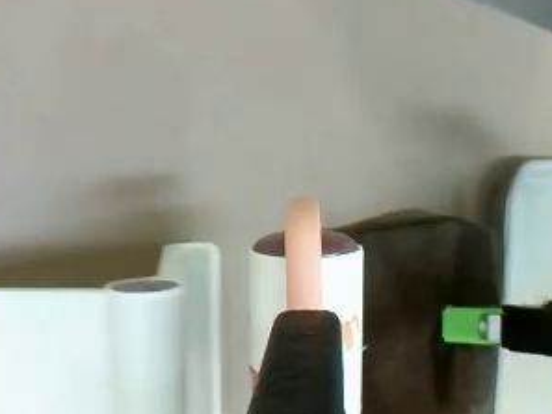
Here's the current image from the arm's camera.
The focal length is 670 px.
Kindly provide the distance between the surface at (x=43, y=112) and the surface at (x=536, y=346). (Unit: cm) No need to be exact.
Straight line: 29 cm.

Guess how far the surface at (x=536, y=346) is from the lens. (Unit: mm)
Around 359 mm.

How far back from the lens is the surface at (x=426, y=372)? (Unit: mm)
Looks like 443 mm.

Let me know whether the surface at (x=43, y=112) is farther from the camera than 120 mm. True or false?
True

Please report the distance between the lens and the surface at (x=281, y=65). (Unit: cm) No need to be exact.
Estimated at 36 cm.

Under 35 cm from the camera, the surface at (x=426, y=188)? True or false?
False

